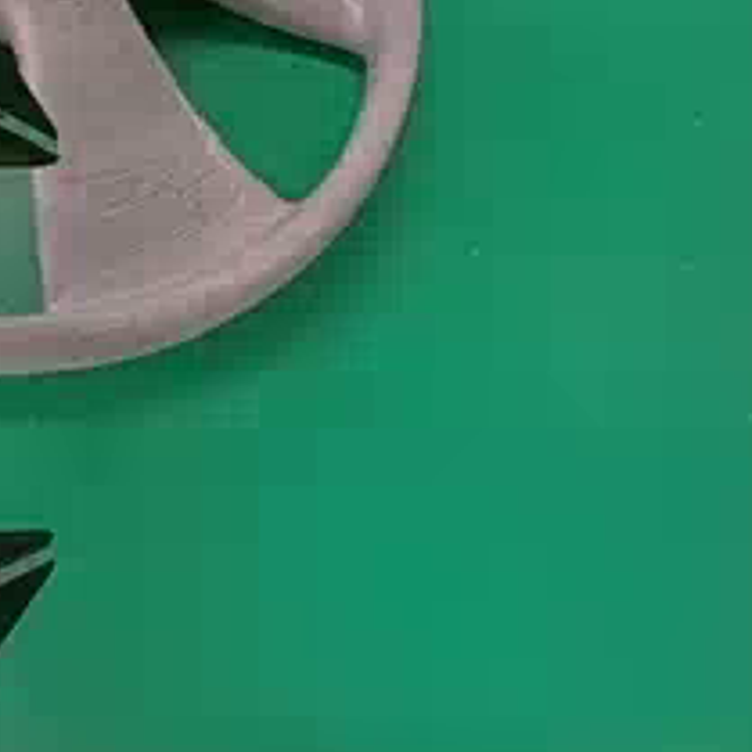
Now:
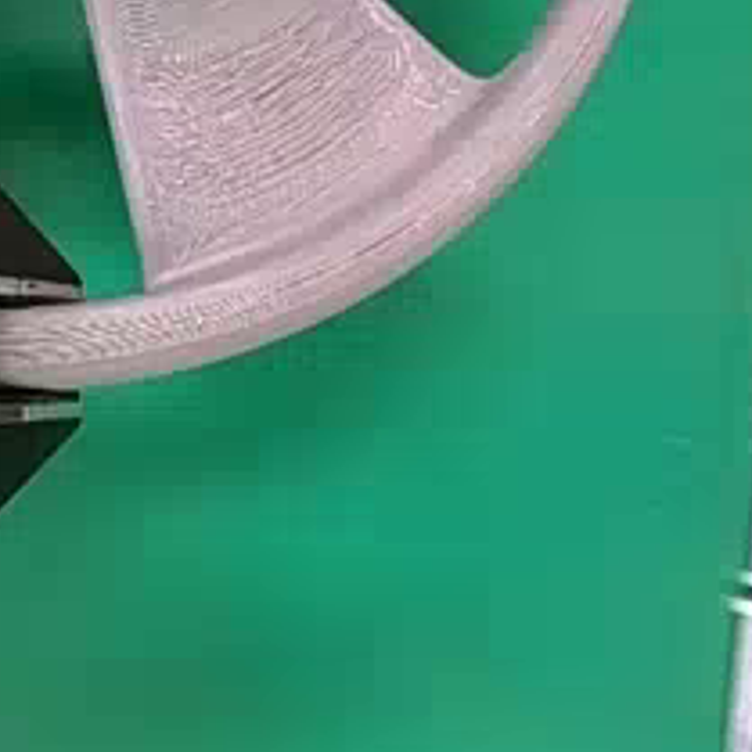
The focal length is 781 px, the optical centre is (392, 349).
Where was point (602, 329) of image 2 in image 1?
[695, 324]
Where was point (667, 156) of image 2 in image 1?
[742, 165]
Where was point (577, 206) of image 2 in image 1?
[660, 214]
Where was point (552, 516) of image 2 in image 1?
[663, 499]
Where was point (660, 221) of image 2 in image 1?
[741, 224]
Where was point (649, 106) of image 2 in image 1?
[720, 121]
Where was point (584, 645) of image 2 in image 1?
[708, 628]
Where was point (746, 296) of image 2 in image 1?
out of view
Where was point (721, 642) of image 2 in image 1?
out of view
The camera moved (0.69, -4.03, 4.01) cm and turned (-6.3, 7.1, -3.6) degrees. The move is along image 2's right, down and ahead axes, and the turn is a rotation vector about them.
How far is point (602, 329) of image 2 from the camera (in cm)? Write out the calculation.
In image 1: (695, 324)
Lens distortion: small
With the camera's turn undone = (695, 324) rotated by (6.3, -7.1, 3.6) degrees = (594, 256)
Parallax in y = 256 - 329 = -73 px
Pixels from centre = 256 - 349 = -93 px
Depth = (focal length * move down - pixels from centre * move ahead) / parallax = (781 * (-4.03) - (-93) * 4.01) / (-73) = (-3147.43 - (-372.93)) / (-73) = -2774.5 / (-73) = 38.0 cm
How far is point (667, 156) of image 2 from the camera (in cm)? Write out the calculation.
In image 1: (742, 165)
Lens distortion: small
With the camera's turn undone = (742, 165) rotated by (6.3, -7.1, 3.6) degrees = (653, 102)
Parallax in y = 102 - 156 = -54 px
Pixels from centre = 102 - 349 = -247 px
Depth = (focal length * move down - pixels from centre * move ahead) / parallax = (781 * (-4.03) - (-247) * 4.01) / (-54) = (-3147.43 - (-990.47)) / (-54) = -2156.96 / (-54) = 39.9 cm
